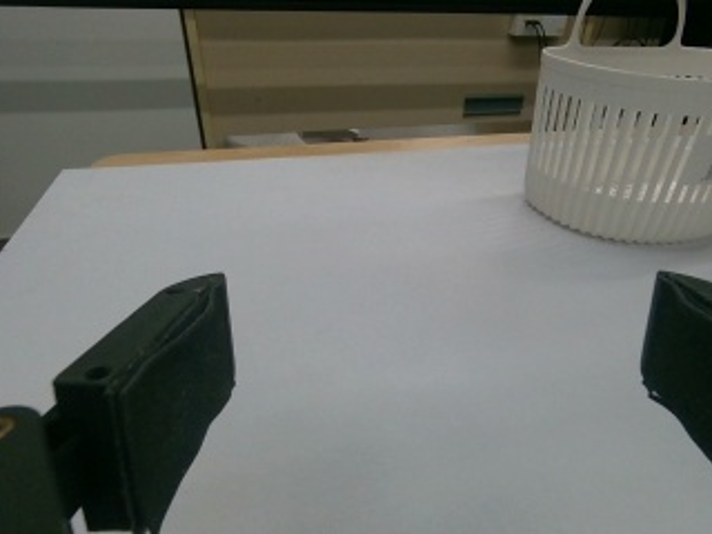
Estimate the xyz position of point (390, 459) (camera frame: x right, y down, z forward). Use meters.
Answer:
(0.012, 0.067, 0.168)

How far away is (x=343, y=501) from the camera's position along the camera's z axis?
0.155m

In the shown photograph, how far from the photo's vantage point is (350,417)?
18.4 centimetres

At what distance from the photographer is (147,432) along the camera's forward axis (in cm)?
6.7

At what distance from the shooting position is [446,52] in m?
1.424

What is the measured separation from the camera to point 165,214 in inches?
12.95

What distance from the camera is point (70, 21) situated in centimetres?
116.0

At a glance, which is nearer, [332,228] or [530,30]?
[332,228]

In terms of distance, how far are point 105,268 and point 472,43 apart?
4.671 ft

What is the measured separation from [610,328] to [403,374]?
10.7cm

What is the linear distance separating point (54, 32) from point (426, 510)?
4.563 feet

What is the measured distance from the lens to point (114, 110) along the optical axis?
127.6cm

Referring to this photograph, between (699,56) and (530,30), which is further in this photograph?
(530,30)

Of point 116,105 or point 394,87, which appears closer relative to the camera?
point 116,105

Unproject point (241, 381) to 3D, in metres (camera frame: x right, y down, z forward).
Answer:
(-0.046, 0.047, 0.200)

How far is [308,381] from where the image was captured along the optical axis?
0.200 m

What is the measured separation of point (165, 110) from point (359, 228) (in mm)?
1183

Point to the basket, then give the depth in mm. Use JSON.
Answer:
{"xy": [664, 152], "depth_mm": 258}
